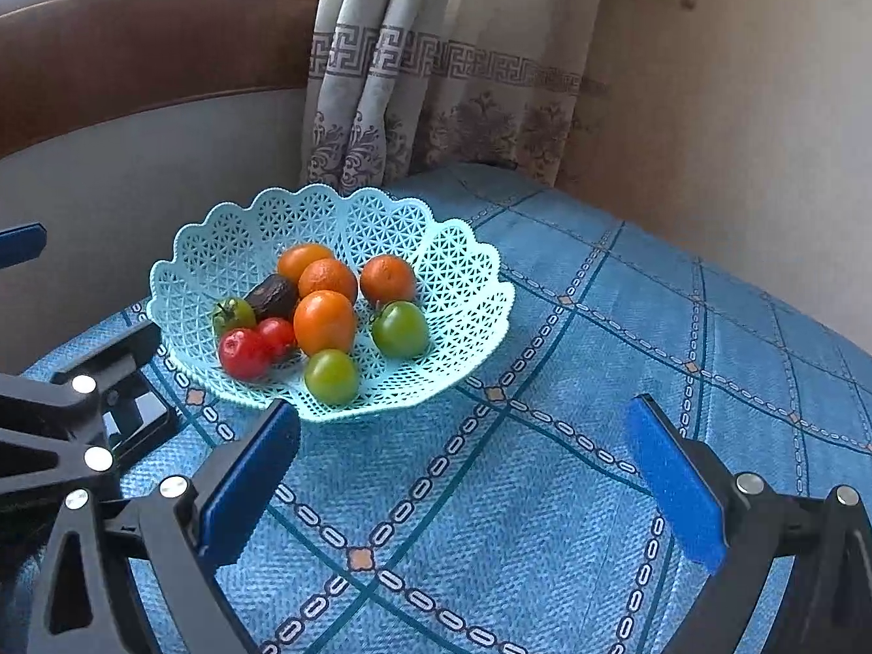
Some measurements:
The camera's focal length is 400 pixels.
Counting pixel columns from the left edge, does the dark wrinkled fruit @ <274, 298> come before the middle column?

yes

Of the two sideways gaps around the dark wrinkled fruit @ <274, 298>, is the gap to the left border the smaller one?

yes

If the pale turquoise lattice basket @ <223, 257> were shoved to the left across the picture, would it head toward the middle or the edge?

the edge

